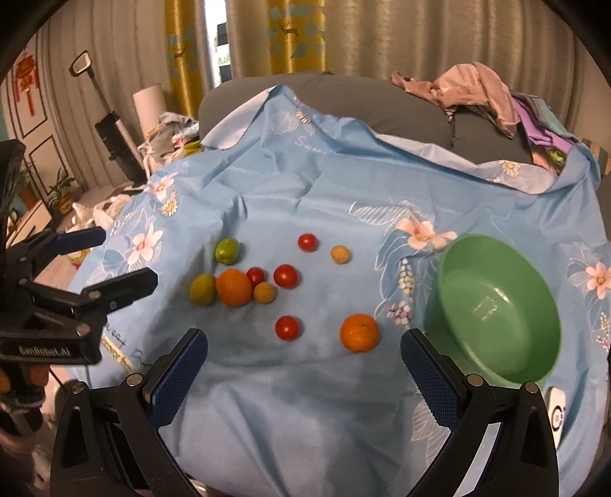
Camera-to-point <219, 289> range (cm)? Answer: Around 26.8 cm
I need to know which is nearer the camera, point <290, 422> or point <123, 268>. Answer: Point <290, 422>
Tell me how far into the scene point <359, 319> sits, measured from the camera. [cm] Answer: Around 23.3 cm
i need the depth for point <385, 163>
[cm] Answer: Around 52.9 cm
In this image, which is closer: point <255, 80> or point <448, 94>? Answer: Point <448, 94>
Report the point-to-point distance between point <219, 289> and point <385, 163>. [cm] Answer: Around 48.9 cm
